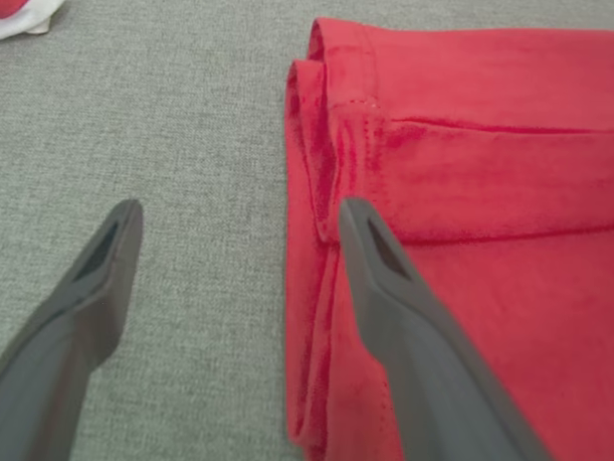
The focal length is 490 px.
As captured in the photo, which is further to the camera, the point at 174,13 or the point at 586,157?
the point at 174,13

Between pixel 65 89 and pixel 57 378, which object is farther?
pixel 65 89

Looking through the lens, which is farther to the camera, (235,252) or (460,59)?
(460,59)

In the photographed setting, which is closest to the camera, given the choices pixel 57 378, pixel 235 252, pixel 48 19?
pixel 57 378

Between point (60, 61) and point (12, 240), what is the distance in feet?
0.277

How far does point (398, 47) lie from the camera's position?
0.186 m

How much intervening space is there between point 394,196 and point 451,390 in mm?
85

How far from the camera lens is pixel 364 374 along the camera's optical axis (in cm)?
12.7

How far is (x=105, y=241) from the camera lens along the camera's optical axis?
89 millimetres

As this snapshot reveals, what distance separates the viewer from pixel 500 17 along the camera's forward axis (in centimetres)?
22.8

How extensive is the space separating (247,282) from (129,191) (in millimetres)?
50

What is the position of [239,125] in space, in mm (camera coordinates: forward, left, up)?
(171, 24, 38)

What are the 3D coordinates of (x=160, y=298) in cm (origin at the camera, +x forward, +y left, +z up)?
(13.5, 4.1, -1.9)

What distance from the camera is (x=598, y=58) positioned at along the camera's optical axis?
188 millimetres

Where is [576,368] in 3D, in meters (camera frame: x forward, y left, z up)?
(0.140, -0.070, -0.036)

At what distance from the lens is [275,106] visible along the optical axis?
0.585ft

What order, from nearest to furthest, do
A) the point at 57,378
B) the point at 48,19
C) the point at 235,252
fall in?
the point at 57,378, the point at 235,252, the point at 48,19

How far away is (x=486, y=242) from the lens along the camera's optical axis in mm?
156

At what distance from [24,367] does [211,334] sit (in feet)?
0.227

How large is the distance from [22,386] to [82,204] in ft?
0.311

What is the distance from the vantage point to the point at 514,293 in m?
0.148

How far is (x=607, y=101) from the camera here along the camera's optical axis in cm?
17.3

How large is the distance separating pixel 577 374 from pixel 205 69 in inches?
6.17
